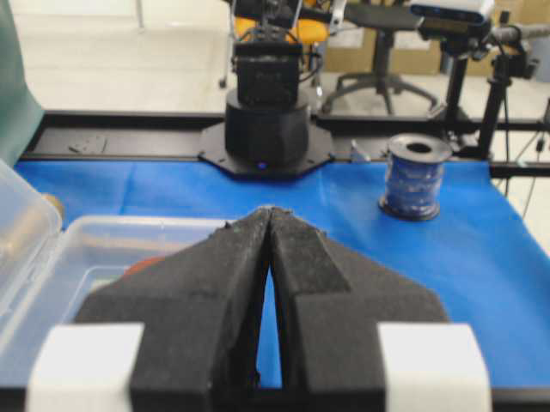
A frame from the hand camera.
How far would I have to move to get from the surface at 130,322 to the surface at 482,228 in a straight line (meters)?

Roughly 0.61 m

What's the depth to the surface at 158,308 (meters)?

Roughly 0.09 m

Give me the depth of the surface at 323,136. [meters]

Roughly 0.80 m

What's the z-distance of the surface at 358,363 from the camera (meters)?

Roughly 0.07 m

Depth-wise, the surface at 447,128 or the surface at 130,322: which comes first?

The surface at 130,322

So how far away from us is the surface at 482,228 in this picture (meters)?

Roughly 0.63 m

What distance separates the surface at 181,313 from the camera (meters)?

Roughly 0.09 m

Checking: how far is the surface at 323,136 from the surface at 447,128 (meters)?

Roughly 0.19 m

